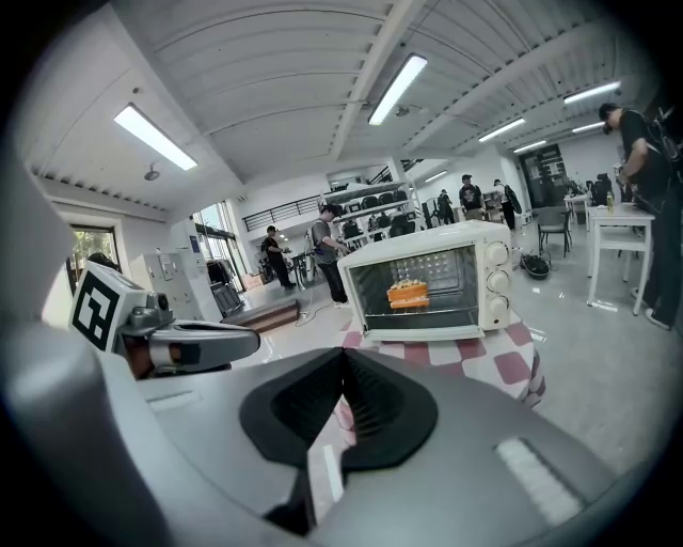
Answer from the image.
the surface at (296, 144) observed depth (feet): 7.5
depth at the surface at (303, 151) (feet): 8.4
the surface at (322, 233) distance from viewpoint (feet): 7.0
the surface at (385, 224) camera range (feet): 9.7
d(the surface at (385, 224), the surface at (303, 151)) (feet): 6.8
